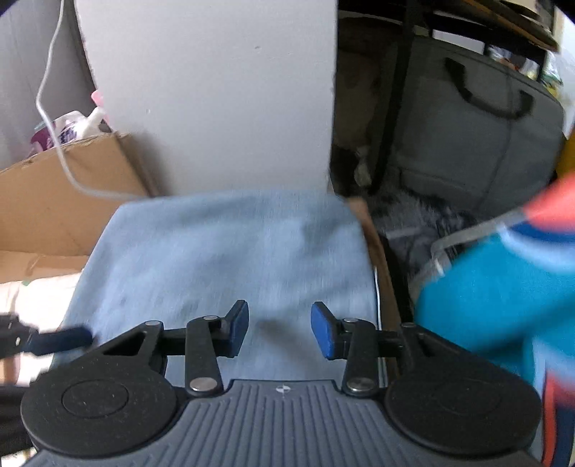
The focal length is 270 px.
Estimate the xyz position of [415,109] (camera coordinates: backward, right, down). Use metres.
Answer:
(-0.336, 0.194, -0.206)

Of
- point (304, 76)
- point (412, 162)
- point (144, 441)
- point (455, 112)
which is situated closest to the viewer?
point (144, 441)

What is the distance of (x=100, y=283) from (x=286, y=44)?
0.238m

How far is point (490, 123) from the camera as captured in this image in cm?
29.3

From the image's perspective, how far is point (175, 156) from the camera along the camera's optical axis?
0.242m

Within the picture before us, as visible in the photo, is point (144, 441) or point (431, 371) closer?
point (144, 441)

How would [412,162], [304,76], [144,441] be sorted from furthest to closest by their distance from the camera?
[412,162], [304,76], [144,441]

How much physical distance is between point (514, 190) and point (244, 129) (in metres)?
0.450

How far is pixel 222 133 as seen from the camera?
0.226 meters

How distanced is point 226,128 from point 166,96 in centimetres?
6.5

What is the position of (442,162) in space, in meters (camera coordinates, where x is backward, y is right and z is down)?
(-0.370, 0.254, -0.135)

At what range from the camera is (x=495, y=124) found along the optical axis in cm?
29.1

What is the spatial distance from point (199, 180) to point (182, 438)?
26.2 cm

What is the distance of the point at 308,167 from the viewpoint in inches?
10.25

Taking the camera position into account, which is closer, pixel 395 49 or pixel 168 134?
pixel 168 134

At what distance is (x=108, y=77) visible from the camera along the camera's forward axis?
0.547 feet

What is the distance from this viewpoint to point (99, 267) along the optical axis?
0.599 ft

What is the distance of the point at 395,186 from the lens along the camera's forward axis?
43.1cm

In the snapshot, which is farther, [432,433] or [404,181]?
[404,181]

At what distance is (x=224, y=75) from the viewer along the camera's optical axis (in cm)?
18.3

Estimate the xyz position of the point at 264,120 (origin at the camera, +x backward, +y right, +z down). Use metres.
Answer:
(-0.218, -0.020, -0.110)

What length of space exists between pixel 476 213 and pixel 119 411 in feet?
1.709

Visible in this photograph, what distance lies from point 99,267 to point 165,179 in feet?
0.404
